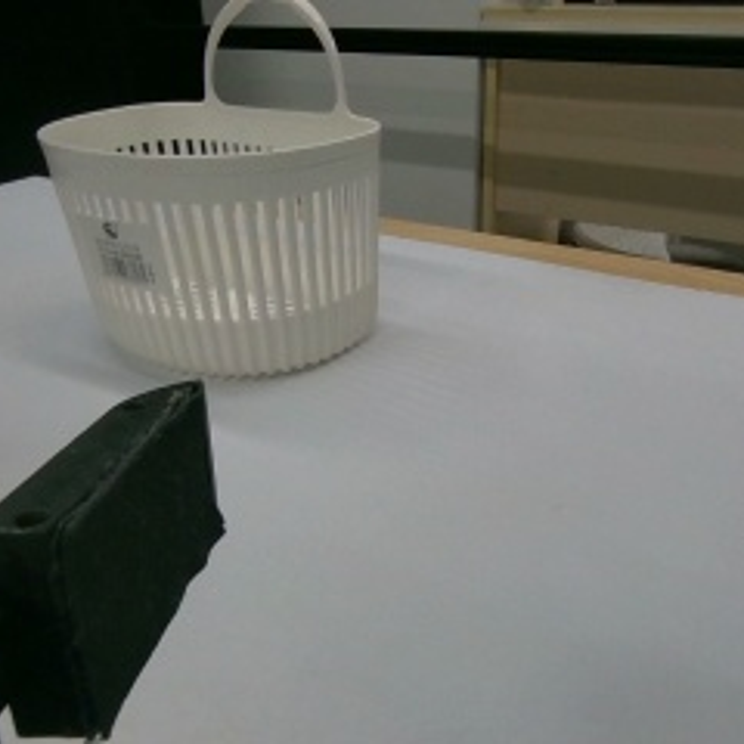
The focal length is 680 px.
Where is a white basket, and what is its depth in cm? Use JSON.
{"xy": [215, 234], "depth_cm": 26.6}
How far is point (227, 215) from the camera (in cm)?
26.2
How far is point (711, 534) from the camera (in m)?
0.215
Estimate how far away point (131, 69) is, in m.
1.427
